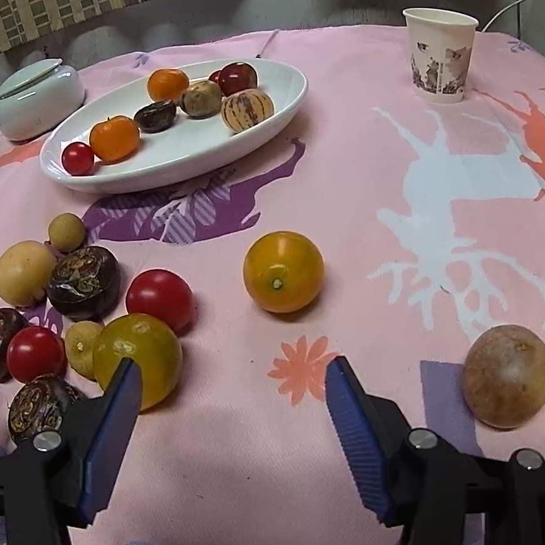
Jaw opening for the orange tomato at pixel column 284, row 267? 36 millimetres
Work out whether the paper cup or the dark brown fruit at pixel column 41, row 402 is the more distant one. The paper cup
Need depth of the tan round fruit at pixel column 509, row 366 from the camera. 110 millimetres
